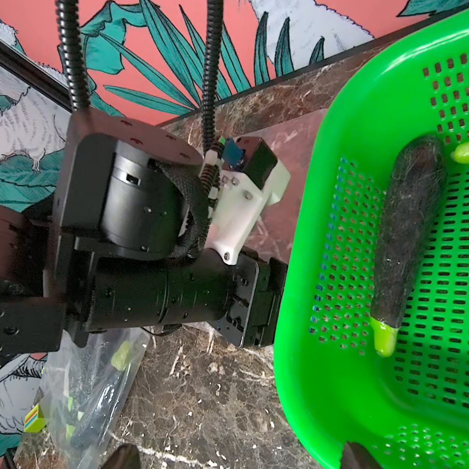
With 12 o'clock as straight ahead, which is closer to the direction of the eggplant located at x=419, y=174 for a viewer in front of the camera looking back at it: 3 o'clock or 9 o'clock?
9 o'clock
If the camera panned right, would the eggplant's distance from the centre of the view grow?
no
